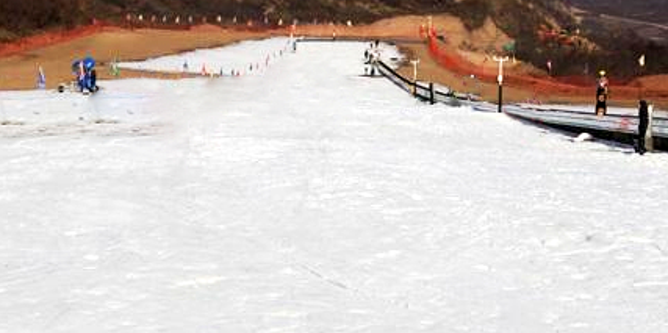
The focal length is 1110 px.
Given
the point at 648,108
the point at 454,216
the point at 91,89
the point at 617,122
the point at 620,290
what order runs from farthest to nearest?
the point at 91,89 > the point at 617,122 > the point at 648,108 > the point at 454,216 > the point at 620,290

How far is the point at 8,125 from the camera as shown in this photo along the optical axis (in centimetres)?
2828

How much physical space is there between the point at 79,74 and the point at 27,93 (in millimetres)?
2000

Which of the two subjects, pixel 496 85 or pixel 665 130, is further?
pixel 496 85

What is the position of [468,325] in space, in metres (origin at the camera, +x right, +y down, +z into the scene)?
(1.22, 1.45, 10.17)

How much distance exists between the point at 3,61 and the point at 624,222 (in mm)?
46494

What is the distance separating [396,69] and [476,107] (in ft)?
64.7

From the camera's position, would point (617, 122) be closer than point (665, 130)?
No

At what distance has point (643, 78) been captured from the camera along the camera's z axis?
218 feet

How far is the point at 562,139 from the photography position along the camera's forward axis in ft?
90.3

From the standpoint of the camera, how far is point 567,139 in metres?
27.5

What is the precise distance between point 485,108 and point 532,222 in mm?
22772

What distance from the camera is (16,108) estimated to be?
33.1 metres

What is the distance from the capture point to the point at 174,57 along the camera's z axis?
63611 mm

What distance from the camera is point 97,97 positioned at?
37466 millimetres

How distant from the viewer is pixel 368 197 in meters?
17.4

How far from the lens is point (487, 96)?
46.3 m

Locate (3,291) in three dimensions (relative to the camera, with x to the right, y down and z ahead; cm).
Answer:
(-333, 126, 1123)

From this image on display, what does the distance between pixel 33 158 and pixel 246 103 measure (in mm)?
15447

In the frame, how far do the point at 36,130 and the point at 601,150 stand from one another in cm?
1347

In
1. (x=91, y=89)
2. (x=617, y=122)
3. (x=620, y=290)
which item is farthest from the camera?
(x=91, y=89)

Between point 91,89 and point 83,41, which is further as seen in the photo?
point 83,41

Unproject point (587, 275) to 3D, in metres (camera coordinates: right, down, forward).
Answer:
(2.75, 1.19, 12.10)
